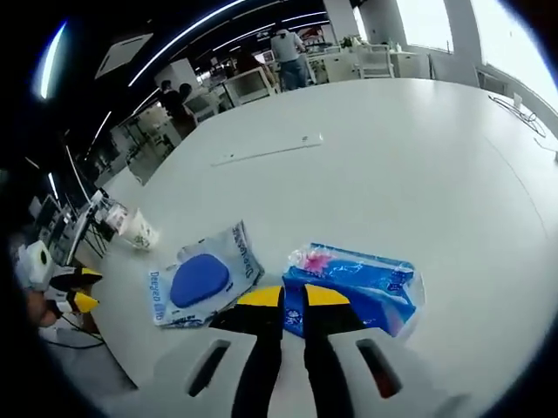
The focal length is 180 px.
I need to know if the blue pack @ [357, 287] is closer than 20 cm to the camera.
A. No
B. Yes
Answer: B
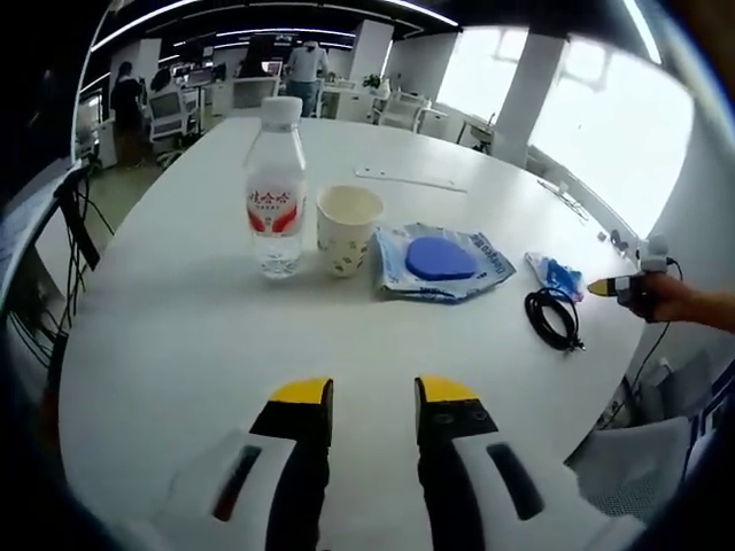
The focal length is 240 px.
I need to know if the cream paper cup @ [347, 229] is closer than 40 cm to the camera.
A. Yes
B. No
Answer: A
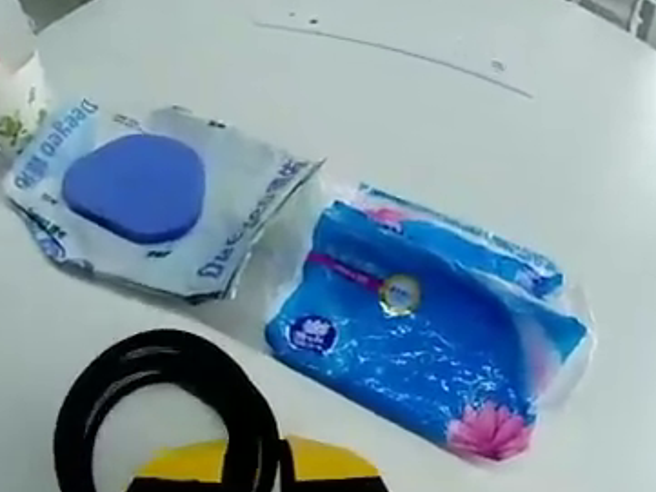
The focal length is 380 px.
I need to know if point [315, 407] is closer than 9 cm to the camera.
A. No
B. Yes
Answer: A
